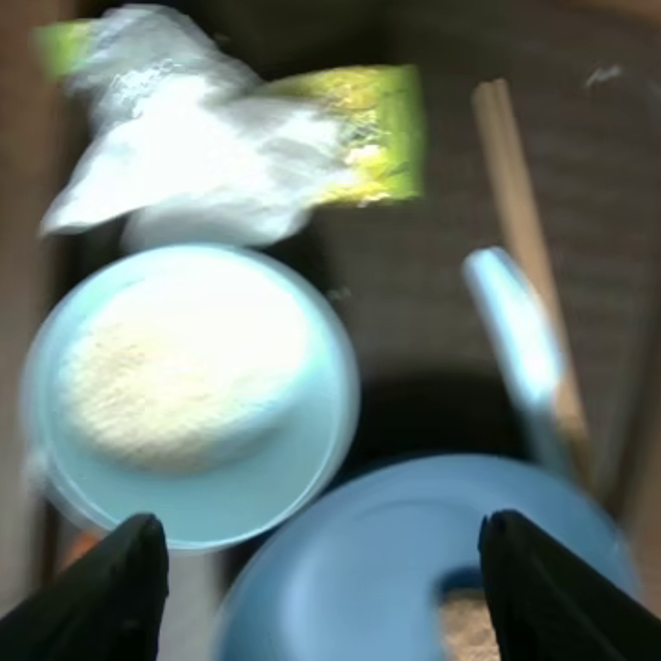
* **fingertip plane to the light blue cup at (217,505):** 12.1cm
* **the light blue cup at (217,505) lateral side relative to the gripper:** left
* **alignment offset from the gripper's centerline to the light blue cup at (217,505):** 4.5cm left / 10.3cm down
